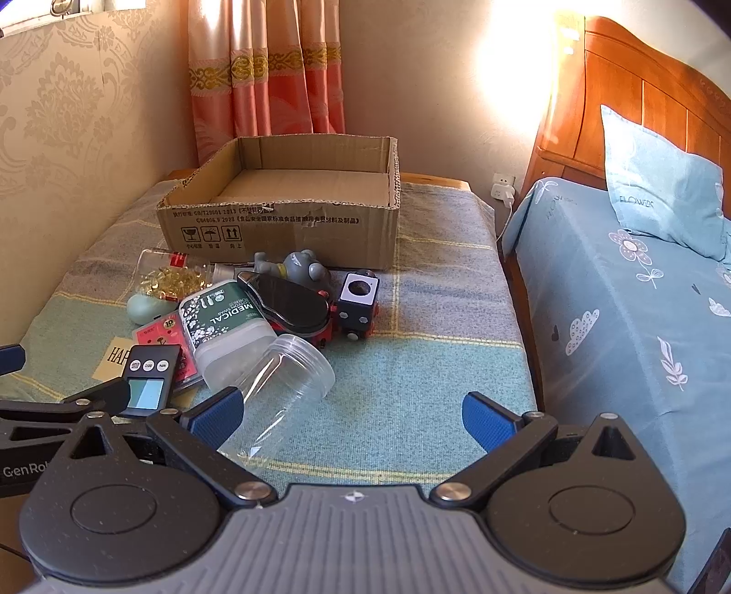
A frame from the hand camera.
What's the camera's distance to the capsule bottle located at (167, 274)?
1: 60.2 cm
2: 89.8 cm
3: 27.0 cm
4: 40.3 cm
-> 3
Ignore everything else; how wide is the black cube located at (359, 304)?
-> 2.9 cm
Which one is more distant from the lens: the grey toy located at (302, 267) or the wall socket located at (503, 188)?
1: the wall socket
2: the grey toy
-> 1
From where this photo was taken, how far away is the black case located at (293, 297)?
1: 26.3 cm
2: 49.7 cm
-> 1
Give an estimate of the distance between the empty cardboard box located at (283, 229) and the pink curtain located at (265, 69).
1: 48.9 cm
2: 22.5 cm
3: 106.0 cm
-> 1
